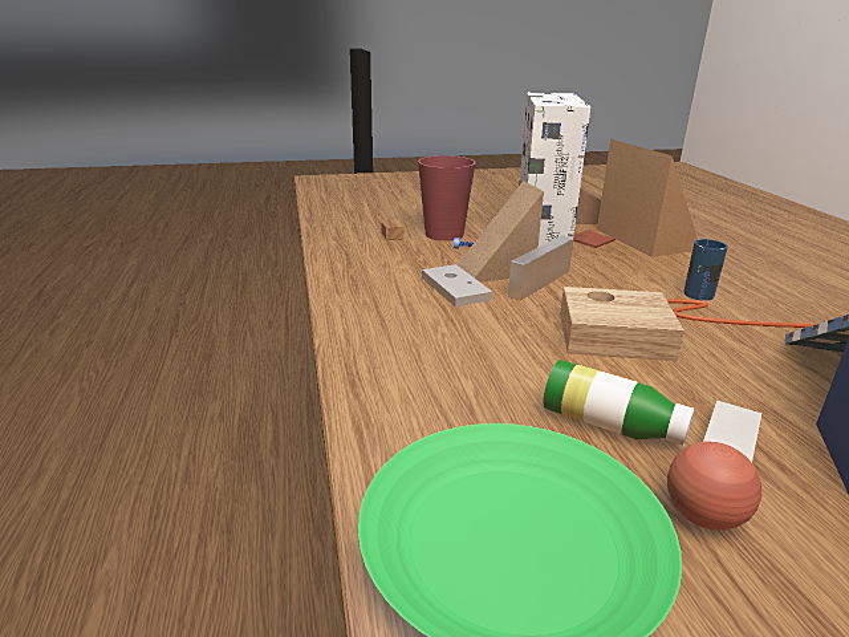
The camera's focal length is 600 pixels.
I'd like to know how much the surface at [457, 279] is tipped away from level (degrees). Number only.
3
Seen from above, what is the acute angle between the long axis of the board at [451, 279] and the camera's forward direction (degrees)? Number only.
25
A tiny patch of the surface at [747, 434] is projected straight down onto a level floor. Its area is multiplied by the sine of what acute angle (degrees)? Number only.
90
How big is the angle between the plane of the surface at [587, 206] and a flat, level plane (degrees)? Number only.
90
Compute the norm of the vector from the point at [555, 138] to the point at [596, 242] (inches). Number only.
8
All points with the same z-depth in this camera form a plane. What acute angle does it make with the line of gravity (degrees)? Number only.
27
